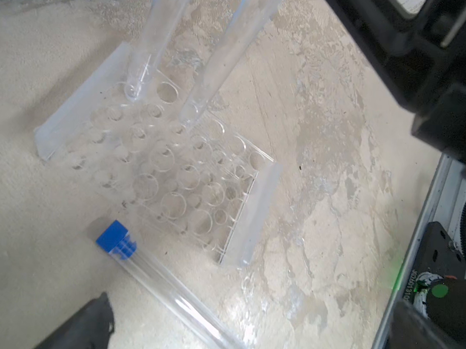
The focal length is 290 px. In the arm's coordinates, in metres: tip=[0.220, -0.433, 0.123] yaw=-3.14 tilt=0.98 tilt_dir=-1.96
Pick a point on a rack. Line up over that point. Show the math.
Rack: pixel (167, 171)
Going straight down, the gripper lands at: (162, 304)
Error right in the picture ~ -0.007 m
Error up in the picture ~ 0.080 m
Picture right, in the arm's axes = (cos(yaw), sin(yaw)) = (cos(-3.14), sin(-3.14)) = (-1.000, -0.002)
Picture up, in the arm's axes = (-sin(yaw), cos(yaw)) = (0.002, -1.000)
Move = error right * picture right + error up * picture up = -0.007 * (-1.000, -0.002) + 0.080 * (0.002, -1.000) = (0.007, -0.080) m
New position = tip + move = (0.220, -0.433) + (0.007, -0.080) = (0.227, -0.513) m
Length of the move = sqrt(0.007**2 + (-0.080)**2) = 0.080 m
Lined up before moving (within 0.02 m)? 0.080 >= 0.02, so no
